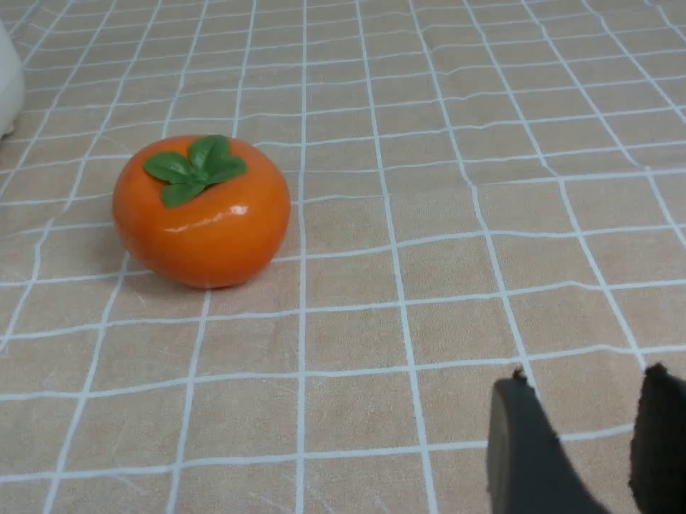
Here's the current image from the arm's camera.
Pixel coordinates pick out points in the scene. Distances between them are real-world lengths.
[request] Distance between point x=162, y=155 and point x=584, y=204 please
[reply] 0.220 m
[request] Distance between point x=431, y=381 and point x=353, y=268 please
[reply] 0.080 m
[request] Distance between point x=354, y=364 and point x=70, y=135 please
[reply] 0.299 m
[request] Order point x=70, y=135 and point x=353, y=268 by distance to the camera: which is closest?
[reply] point x=353, y=268
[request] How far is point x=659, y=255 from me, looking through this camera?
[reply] 0.316 m
